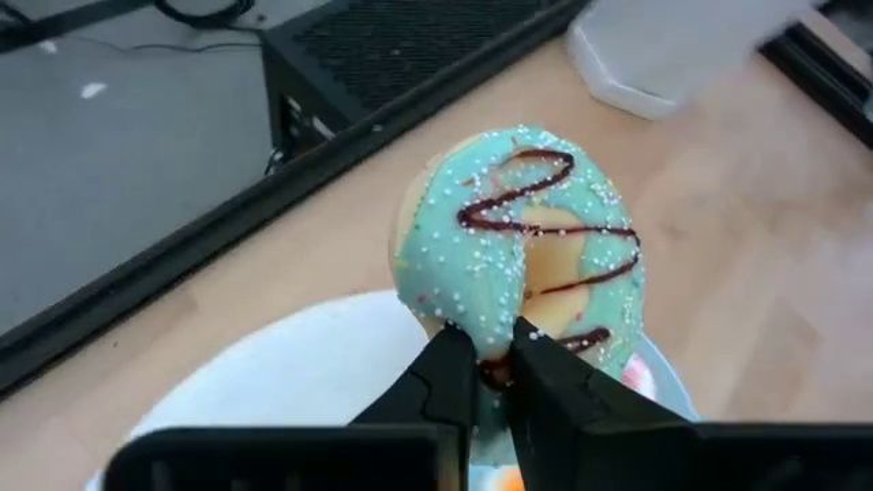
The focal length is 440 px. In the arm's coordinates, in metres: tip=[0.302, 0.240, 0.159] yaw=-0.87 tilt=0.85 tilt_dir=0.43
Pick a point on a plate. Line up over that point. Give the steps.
Plate: pixel (304, 373)
Spot straight below the gripper: (481, 326)
Gap right in the picture ≈ -0.041 m
Gap up in the picture ≈ 0.016 m, after correcting for the viewing angle (in raw pixels, the point is below the landing spot)
Picture right, in the arm's axes = (cos(yaw), sin(yaw)) = (cos(-0.87), sin(-0.87)) = (0.645, -0.764)
Picture up, in the arm's axes = (-sin(yaw), cos(yaw)) = (0.764, 0.645)
Move = gap right × picture right + gap up × picture up = -0.041 × (0.645, -0.764) + 0.016 × (0.764, 0.645) = (-0.014, 0.042) m
Target = tip + move = (0.302, 0.240) + (-0.014, 0.042) = (0.288, 0.282) m
Distance to move = √((-0.014)² + 0.042²) = 0.044 m
Lined up already (within 0.02 m)? 0.044 ≥ 0.02, so no
